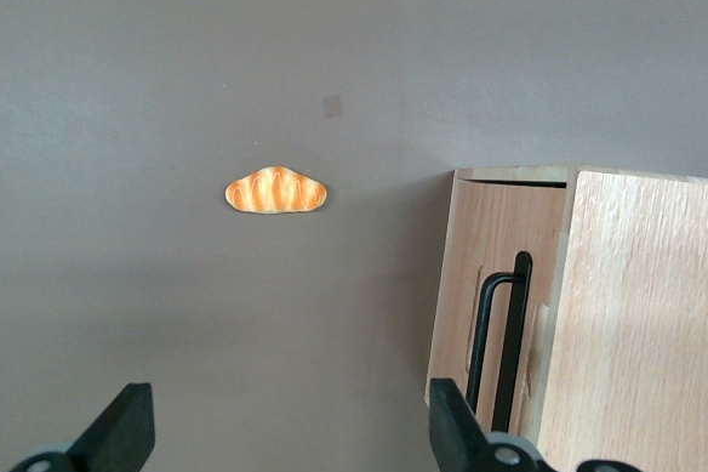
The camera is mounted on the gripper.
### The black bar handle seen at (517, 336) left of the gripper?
No.

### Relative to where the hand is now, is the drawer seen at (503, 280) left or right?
Hmm, right.

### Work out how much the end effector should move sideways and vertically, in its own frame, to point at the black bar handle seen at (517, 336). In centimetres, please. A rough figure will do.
It's 18 cm right and 9 cm down in the gripper's frame.

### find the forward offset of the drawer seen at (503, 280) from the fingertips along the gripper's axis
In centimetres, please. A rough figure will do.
Looks like 23 cm.

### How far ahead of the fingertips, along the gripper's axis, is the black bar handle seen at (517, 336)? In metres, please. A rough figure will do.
Estimated 0.23 m.

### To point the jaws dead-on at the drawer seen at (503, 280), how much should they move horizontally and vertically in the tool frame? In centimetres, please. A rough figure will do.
The in-plane displacement from the gripper axis to the drawer seen at (503, 280) amounts to 17 cm right and 4 cm down.

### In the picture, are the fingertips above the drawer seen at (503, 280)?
No.

